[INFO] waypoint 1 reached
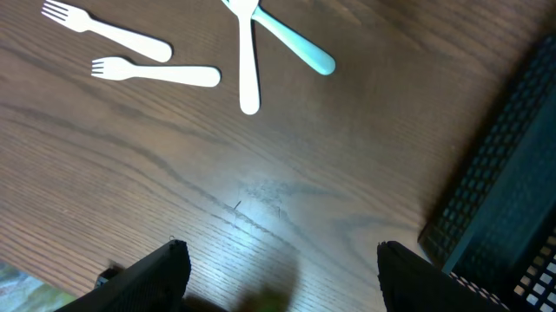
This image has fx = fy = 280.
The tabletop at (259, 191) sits 33.1 cm from the camera.
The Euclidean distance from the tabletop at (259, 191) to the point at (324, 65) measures 16.0 cm.
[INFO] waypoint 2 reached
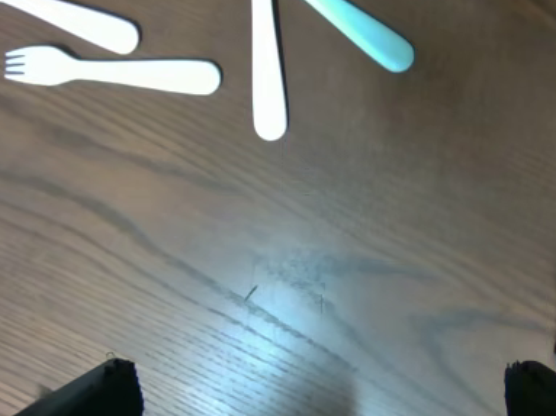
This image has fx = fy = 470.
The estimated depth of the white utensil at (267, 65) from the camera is 32.2 cm.
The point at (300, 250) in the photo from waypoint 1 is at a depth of 33.1 cm.
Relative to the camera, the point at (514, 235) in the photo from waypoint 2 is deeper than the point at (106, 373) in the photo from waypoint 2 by 21.0 cm.
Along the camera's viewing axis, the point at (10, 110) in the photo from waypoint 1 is 35.2 cm out.
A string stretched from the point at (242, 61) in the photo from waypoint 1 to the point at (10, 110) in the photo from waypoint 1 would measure 30.3 cm.
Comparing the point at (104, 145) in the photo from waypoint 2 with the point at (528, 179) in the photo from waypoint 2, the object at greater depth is the point at (104, 145) in the photo from waypoint 2.
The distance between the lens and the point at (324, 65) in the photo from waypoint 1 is 31.4 cm.
